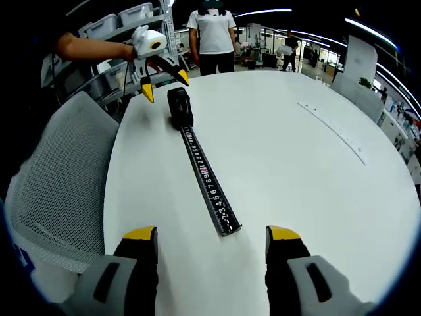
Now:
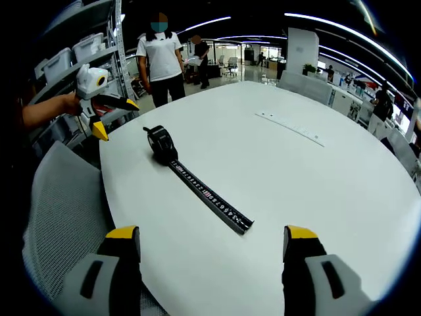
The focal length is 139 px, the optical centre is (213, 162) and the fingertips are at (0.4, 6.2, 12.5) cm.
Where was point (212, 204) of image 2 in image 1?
[202, 185]
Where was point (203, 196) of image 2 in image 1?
[198, 172]
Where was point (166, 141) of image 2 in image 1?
[181, 103]
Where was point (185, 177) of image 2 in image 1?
[190, 146]
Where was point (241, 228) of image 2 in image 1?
[223, 229]
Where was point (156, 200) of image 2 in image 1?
[152, 163]
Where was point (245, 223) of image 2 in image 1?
[231, 223]
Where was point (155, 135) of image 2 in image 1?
[173, 95]
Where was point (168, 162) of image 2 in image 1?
[180, 126]
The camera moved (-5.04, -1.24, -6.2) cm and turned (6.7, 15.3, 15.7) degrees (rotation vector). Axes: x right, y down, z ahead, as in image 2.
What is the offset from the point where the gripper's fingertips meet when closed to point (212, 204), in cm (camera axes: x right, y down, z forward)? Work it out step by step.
Match in image 1: (202, 185)
Lens distortion: small
Corrected for the turn = (202, 185) rotated by (-6.7, -15.3, -15.7) degrees = (172, 211)
Parallax in x = 172 - 212 = -40 px
Pixels from centre = 172 - 213 = -41 px
Depth = (focal length * move right - pixels from centre * move ahead) / parallax = (139 * (-5.04) - (-41) * (-6.2)) / (-40) = (-700.56 - 254.2) / (-40) = -954.76 / (-40) = 23.9 cm
Right of the camera ~ -0.2 cm
Down from the camera ~ 7.4 cm
From the fingertips = (right, down, depth) - fingertips = (-0.2, 7.4, 23.9) - (0.4, 6.2, 12.5) = (-0.6, 1.2, 11.4) cm
Would closing now pinch that exact spot? no
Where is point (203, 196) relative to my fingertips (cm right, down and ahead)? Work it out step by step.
Match in image 1: (198, 172)
Lens distortion: small
Corrected for the turn = (198, 172) rotated by (-6.7, -15.3, -15.7) degrees = (164, 199)
Parallax in x = 164 - 203 = -39 px
Pixels from centre = 164 - 213 = -49 px
Depth = (focal length * move right - pixels from centre * move ahead) / parallax = (139 * (-5.04) - (-49) * (-6.2)) / (-39) = (-700.56 - 303.8) / (-39) = -1004.36 / (-39) = 25.8 cm
Right of the camera = (x - centre x) * depth / focal length = (203 - 213) * 25.8 / 139 = -1.9 cm
Down from the camera = (y - centre y) * depth / focal length = (196 - 162) * 25.8 / 139 = 6.3 cm
From the fingertips = (right, down, depth) - fingertips = (-1.9, 6.3, 25.8) - (0.4, 6.2, 12.5) = (-2.3, 0.1, 13.3) cm
Would closing now pinch that exact spot? no
